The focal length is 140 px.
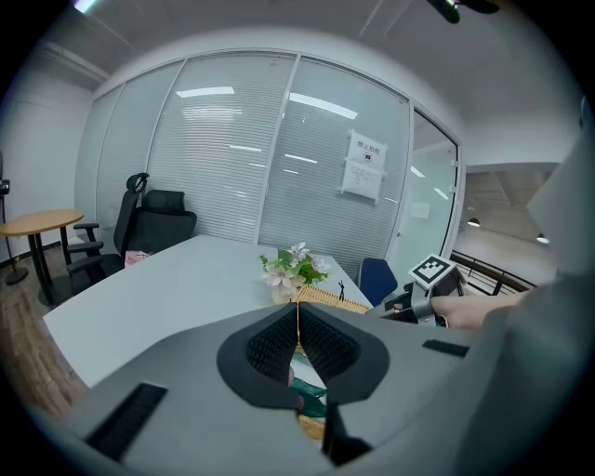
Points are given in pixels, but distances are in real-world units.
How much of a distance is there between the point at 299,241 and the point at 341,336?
3.176 ft

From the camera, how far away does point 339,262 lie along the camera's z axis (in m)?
1.101

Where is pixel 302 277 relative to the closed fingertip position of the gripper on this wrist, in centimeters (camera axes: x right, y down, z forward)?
(1.0, 7.3, 30.4)

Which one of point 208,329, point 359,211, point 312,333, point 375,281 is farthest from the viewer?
point 359,211

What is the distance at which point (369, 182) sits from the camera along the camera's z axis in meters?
0.972

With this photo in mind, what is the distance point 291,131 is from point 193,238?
3.281 ft

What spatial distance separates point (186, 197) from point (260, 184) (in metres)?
0.583

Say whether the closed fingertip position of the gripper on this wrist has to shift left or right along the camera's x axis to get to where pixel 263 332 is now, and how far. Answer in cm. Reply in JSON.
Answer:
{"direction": "left", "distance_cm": 2.6}

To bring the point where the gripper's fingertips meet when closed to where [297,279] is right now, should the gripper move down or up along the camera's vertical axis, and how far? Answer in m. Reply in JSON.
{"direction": "down", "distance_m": 0.076}

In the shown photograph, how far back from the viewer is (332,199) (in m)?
0.987

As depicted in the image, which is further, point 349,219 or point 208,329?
point 349,219

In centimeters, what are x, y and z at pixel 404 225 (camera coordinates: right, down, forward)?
(163.9, -15.9, 181.8)

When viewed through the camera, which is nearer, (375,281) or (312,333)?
(312,333)

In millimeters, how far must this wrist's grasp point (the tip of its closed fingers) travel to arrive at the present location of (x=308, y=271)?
321

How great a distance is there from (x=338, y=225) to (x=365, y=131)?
2.598 feet

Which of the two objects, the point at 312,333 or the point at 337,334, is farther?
the point at 312,333

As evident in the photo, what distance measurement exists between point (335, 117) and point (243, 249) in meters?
1.161

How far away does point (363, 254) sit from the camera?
110.8cm

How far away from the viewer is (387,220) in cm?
106.6

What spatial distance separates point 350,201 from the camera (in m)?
1.002

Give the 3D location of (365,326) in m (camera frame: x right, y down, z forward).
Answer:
(0.040, 0.052, 0.068)

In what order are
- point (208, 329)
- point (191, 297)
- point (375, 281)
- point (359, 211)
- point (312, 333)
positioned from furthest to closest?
point (359, 211) > point (375, 281) > point (191, 297) > point (312, 333) > point (208, 329)

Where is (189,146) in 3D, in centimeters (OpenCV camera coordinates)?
(-80.3, -67.2, 79.2)

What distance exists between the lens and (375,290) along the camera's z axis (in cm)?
87.8

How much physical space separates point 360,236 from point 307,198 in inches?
20.60

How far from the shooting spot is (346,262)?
1.107 metres

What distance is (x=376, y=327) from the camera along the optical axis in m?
0.065
